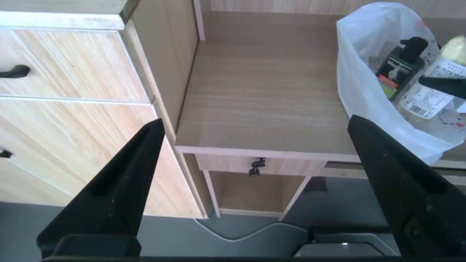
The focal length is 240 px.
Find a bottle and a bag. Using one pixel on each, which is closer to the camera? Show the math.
Bottle: pixel (403, 62), depth: about 44.8 cm
Bag: pixel (384, 22), depth: about 51.9 cm
Compare the depths: 44.8 < 51.9
Closer: bottle
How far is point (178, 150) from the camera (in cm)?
46.7
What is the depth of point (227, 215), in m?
1.073
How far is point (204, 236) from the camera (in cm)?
102.3
